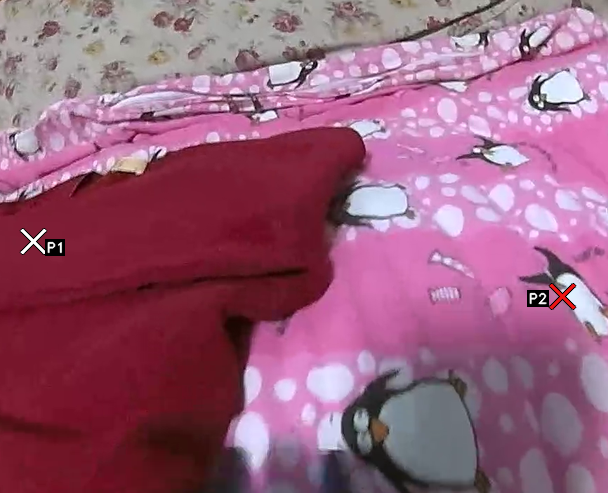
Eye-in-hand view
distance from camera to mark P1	0.279 m
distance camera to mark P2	0.161 m
